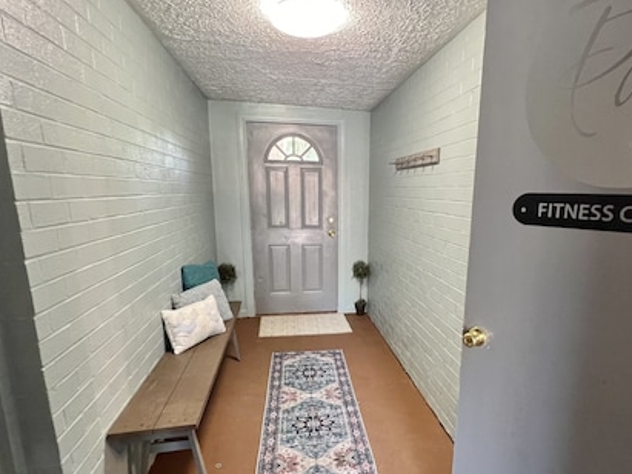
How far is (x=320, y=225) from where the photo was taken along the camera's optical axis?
415 centimetres

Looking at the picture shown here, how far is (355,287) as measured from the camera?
14.1 ft

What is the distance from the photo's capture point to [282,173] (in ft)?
13.4

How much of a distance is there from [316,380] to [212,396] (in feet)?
2.26

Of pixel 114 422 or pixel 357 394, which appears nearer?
pixel 114 422

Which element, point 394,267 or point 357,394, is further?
point 394,267

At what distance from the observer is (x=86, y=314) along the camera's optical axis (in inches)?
55.4

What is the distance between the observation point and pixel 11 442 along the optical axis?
3.74 ft

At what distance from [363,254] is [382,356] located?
1438mm

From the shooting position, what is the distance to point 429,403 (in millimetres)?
2256

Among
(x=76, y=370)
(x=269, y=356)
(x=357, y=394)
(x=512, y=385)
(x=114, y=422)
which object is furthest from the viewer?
(x=269, y=356)

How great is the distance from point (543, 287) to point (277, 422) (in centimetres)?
178

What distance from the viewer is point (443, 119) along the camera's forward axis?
2185 millimetres

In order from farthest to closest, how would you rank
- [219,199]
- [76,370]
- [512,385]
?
[219,199] → [76,370] → [512,385]

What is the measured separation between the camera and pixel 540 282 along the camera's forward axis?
0.96 meters

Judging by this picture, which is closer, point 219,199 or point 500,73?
point 500,73

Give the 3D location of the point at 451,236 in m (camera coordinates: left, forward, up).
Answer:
(-0.76, 2.02, 0.00)

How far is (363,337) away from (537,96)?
285 centimetres

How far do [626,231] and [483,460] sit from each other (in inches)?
34.6

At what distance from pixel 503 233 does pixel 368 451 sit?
1435mm

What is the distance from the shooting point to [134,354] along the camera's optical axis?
181 centimetres

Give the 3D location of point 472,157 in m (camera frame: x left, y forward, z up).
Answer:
(-0.77, 1.79, 0.38)

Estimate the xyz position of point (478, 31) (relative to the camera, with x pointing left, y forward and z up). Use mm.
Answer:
(-781, 1794, 951)
